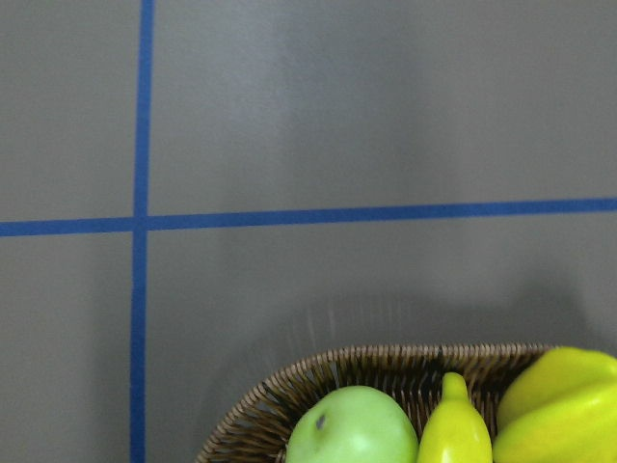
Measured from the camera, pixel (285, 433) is 11 in away.
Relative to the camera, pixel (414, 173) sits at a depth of 12 in.
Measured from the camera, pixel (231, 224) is 12 in away.
